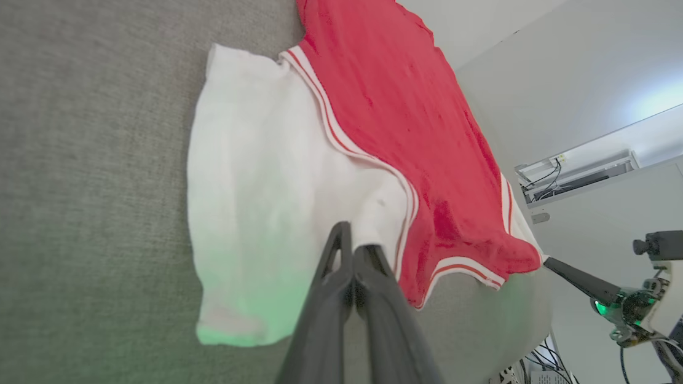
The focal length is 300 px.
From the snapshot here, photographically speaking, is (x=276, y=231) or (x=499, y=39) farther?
(x=499, y=39)

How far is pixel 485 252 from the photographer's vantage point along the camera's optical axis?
27.7 centimetres

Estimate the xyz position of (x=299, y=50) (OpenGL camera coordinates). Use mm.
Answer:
(-26, 89, -190)

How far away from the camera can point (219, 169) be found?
0.450ft

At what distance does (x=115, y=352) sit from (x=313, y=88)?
15.4 centimetres

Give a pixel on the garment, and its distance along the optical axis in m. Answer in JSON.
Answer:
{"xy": [386, 101], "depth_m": 0.229}

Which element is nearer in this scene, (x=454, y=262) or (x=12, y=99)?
(x=12, y=99)

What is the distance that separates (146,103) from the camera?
0.130 m

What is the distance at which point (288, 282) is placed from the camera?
136 mm

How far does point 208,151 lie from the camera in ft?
0.451

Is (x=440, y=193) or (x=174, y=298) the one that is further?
(x=440, y=193)

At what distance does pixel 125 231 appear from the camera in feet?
0.385

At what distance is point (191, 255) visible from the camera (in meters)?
0.131

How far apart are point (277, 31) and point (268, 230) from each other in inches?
5.12

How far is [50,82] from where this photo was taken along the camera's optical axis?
0.110 metres

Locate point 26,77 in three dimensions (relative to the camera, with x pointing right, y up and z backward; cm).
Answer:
(-11.2, 4.1, -10.6)

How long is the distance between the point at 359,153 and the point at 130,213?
0.381 ft

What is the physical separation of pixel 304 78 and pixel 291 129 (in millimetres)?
40
